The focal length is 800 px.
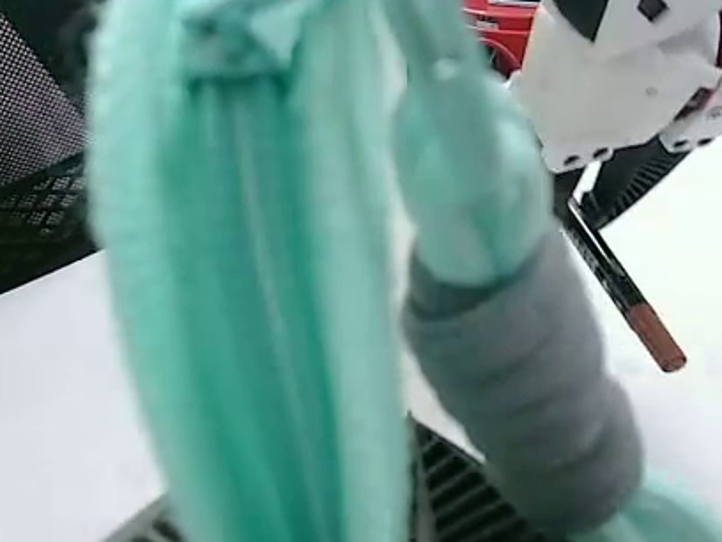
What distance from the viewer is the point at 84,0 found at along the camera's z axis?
2.104 feet

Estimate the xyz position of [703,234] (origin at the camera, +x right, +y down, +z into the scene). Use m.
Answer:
(0.164, -0.017, 0.390)

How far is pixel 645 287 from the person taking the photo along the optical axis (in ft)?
1.188

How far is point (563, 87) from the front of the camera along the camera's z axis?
9.55 inches

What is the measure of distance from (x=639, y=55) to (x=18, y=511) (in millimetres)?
262

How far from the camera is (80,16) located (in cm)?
65.2

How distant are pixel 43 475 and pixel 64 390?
0.051 m

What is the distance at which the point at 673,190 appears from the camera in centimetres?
43.0

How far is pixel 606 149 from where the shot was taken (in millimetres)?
258

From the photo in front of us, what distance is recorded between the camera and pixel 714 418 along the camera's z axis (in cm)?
29.5

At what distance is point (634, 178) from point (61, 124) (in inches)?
22.95

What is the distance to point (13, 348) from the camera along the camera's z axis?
15.07 inches

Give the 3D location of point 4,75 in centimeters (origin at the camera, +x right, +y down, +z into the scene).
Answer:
(-30.1, -16.5, 67.4)

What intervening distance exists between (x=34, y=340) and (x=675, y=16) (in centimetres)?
31.4
